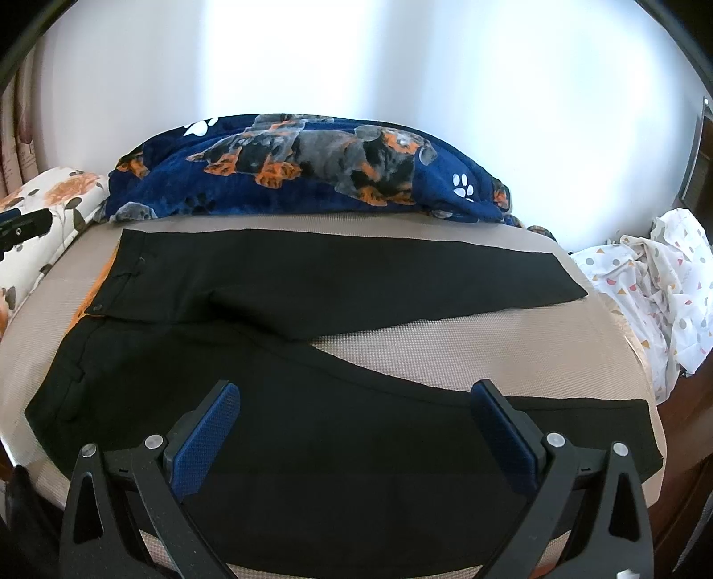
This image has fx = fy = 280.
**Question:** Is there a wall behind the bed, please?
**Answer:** Yes, a pale one.

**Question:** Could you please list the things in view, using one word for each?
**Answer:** Pants, blanket, bed, wall, curtain, fabric, gripper

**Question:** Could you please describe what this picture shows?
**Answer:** A pair of black pants is spread out on a beige padded surface, with patterned fabrics around it and two gripper fingers in the foreground.

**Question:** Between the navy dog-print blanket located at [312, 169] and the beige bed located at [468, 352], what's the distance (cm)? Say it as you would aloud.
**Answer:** Thirty-five centimetres.

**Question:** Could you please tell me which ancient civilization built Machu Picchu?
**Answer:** Machu Picchu was built by the Inca civilization.

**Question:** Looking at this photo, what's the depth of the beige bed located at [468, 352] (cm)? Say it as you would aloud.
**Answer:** Twenty-nine centimetres.

